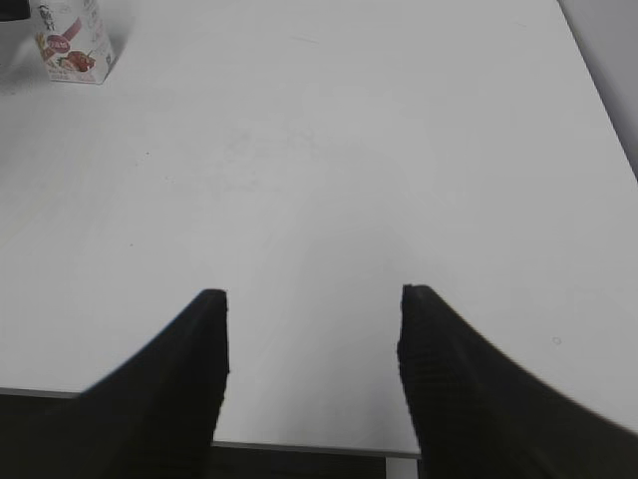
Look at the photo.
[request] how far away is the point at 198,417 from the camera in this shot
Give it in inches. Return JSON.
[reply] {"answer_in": 3.7}
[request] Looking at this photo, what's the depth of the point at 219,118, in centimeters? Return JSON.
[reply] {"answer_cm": 47.3}
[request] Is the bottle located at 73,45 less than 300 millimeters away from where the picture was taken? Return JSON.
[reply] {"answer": false}
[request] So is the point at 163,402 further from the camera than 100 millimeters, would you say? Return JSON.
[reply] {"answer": false}
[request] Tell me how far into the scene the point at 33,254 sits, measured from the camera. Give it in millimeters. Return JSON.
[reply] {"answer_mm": 377}
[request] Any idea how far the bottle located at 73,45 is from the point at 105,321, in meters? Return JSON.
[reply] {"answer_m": 0.261}
